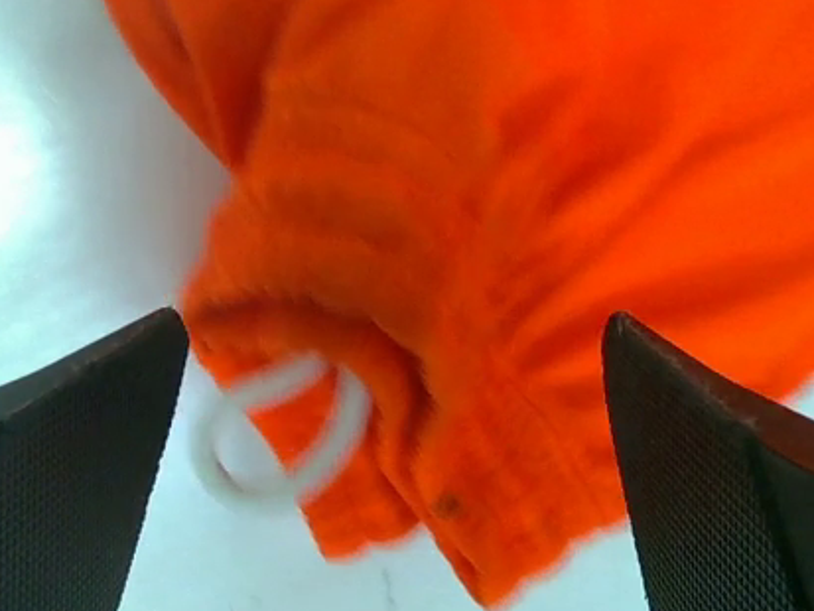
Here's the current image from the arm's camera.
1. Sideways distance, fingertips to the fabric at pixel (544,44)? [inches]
1.6in to the right
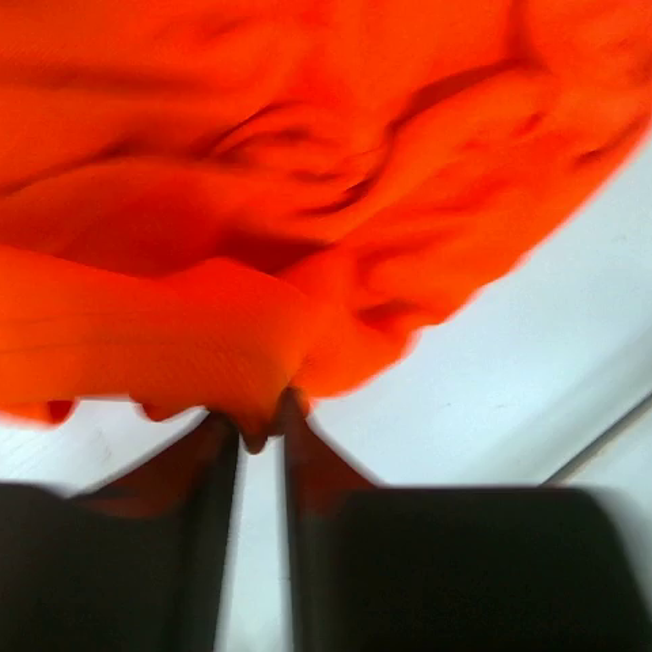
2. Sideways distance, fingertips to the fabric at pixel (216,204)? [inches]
0.8in to the left
